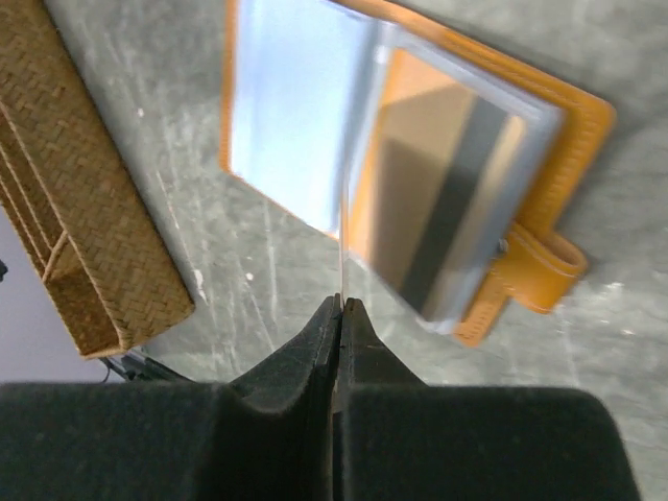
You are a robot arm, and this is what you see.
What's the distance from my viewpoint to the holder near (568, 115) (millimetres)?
around 118 mm
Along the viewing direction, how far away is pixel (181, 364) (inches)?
around 19.3 in
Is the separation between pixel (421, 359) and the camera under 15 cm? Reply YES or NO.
NO
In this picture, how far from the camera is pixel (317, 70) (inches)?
around 6.8 in
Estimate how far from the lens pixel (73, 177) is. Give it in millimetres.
around 356 mm
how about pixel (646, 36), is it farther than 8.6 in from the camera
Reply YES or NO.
NO
